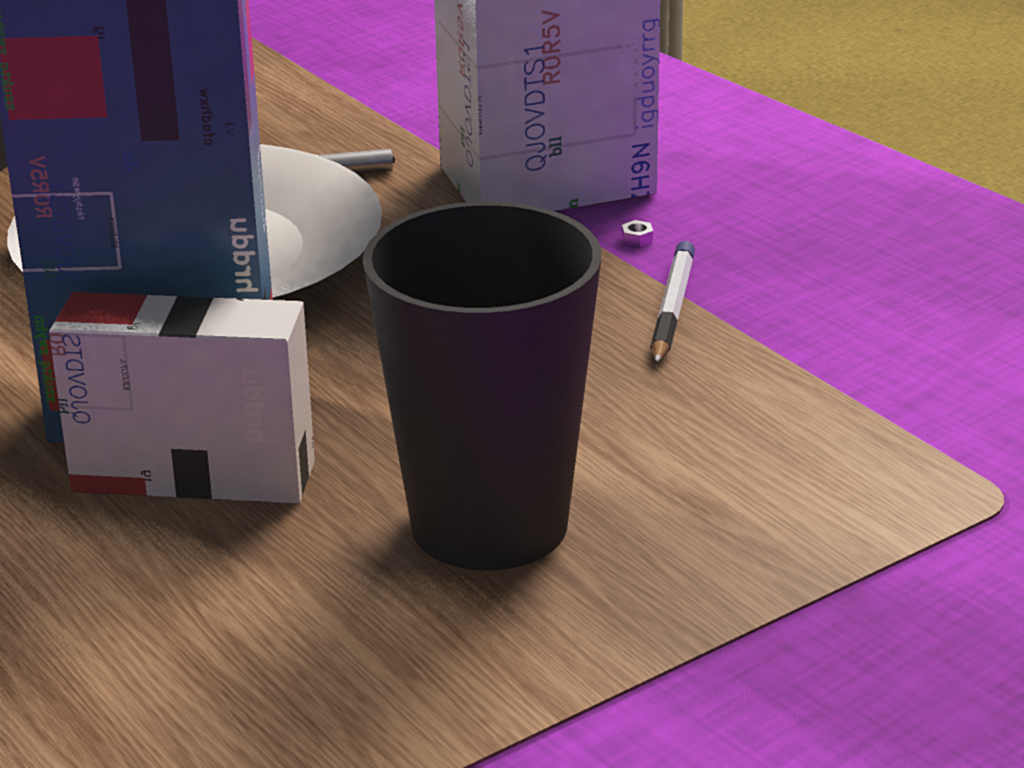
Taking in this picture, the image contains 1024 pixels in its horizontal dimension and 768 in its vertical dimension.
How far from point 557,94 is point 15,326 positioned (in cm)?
25.9

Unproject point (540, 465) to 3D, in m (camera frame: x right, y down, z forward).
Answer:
(0.010, 0.028, 0.799)

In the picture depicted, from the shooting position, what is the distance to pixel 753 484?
865 mm

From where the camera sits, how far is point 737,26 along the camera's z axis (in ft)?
9.908

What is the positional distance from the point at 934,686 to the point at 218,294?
11.85 inches

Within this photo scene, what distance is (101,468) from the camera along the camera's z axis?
860 mm

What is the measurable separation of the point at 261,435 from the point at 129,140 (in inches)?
4.59

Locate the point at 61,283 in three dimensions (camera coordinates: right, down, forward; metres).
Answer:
(-0.168, -0.037, 0.862)

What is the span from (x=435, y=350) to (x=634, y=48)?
12.31 inches

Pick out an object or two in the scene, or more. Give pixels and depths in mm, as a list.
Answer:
- cup (485, 372): 767 mm
- nut (637, 234): 1030 mm

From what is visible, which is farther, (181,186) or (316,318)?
(316,318)

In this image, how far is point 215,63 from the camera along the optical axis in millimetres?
818

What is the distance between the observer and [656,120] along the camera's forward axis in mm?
1056

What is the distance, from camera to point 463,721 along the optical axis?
74.8 centimetres

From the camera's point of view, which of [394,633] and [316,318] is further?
[316,318]

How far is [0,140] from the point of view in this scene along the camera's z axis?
3.619 ft

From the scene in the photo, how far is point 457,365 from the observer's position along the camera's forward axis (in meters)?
0.767

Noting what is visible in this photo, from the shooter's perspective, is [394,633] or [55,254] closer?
[394,633]
